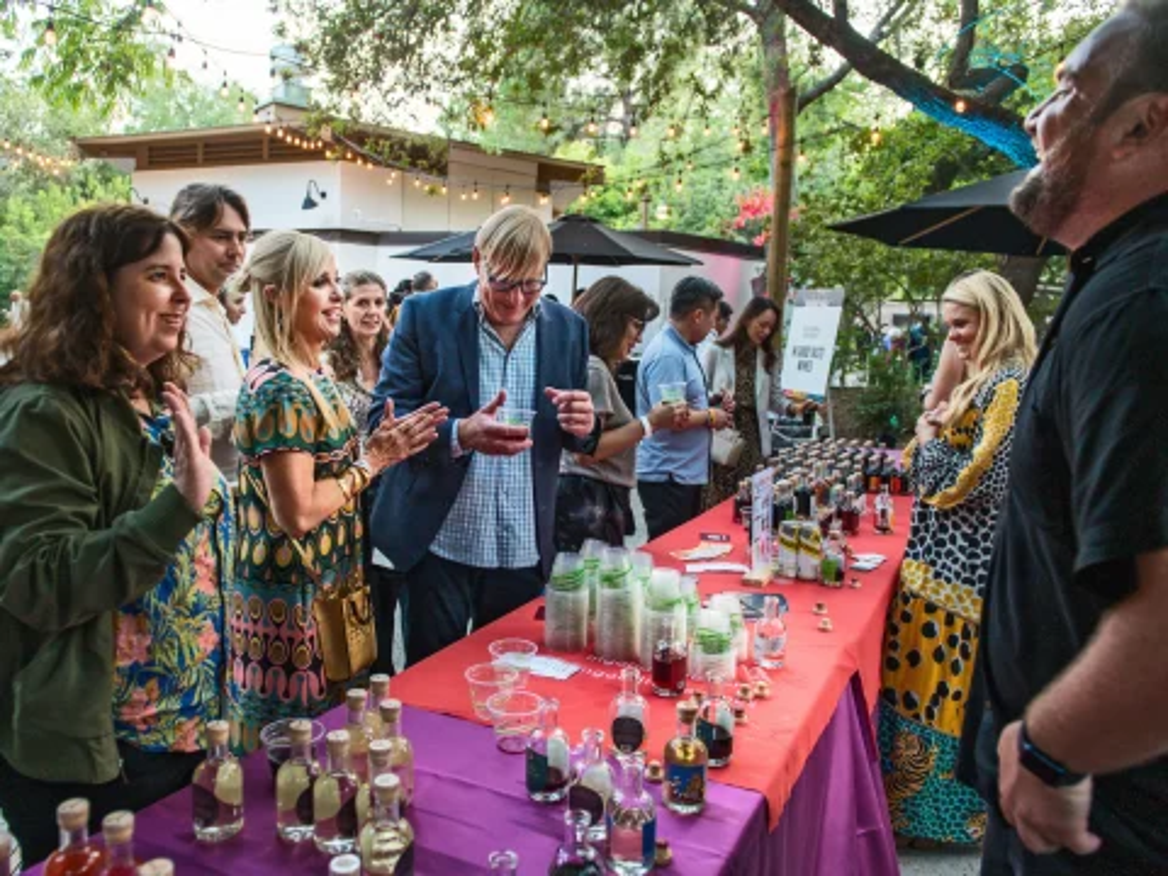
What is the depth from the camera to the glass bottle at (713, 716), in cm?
161.4
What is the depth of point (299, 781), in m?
1.308
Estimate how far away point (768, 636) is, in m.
2.168
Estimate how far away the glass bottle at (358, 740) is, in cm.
143.3
